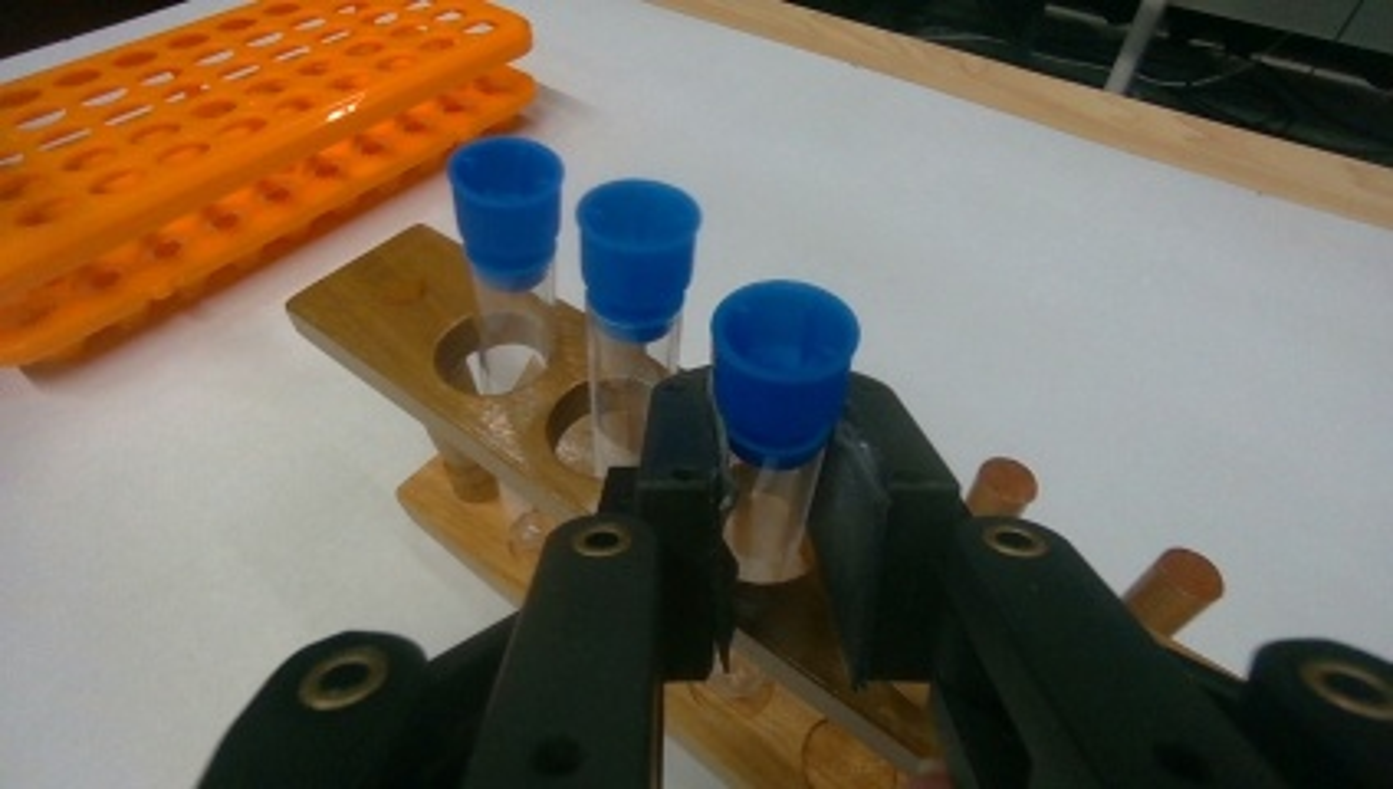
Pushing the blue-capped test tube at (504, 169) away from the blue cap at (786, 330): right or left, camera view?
Left.
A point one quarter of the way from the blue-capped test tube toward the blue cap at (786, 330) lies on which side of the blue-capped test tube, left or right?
Right.
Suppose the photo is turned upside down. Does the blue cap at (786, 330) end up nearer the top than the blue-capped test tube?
Yes.
